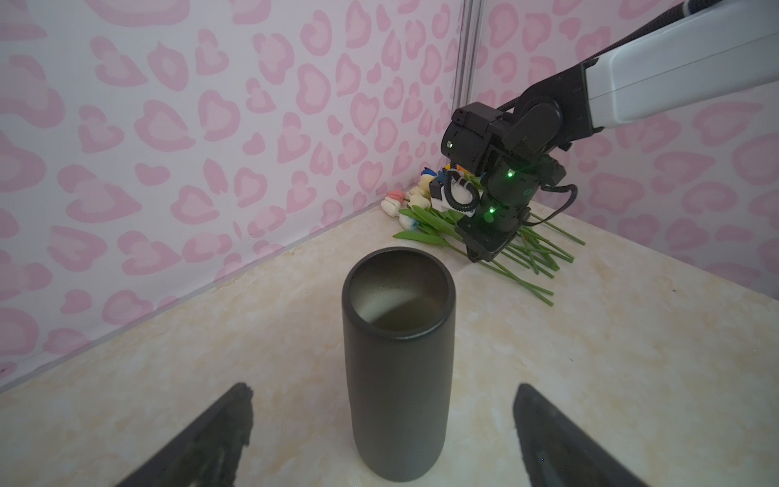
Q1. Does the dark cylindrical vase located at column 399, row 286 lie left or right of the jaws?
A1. right

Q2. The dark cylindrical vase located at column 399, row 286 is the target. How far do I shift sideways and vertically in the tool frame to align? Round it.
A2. 1 inch to the right, 1 inch down

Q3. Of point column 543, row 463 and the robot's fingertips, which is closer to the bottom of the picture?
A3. point column 543, row 463

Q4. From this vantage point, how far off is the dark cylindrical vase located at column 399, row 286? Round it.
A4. about 8 inches

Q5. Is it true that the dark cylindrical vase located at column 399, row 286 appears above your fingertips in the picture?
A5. yes

